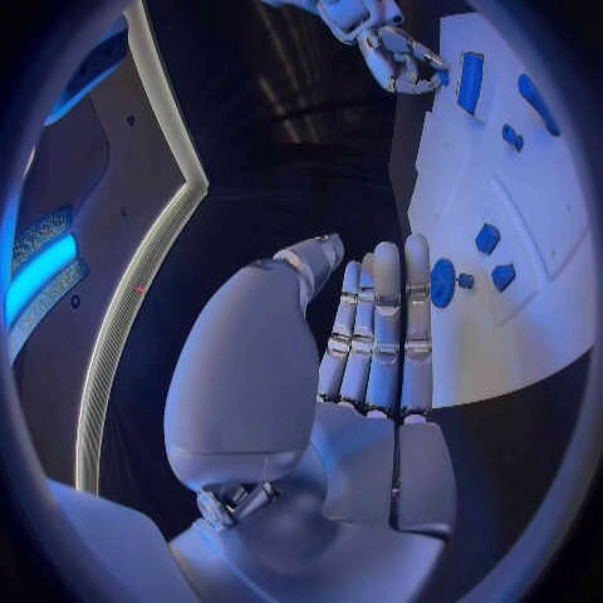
Weighing the spot at pixel (440,182) against the spot at pixel (217,122) for camera distance, the nearer is the spot at pixel (440,182).
Comparing how far the spot at pixel (305,118) and the spot at pixel (229,126) are from the camera, the nearer is the spot at pixel (305,118).
Between the spot at pixel (229,126) and the spot at pixel (226,152), the distance is 19.9 cm.
As the crow flies, the spot at pixel (331,150) to the spot at pixel (217,122) is 100.2 cm.
The depth of the spot at pixel (239,145) is 113.7 cm.
The depth of the spot at pixel (331,150) is 97.0 cm.
In camera coordinates, the spot at pixel (226,152) has a depth of 120.6 cm.
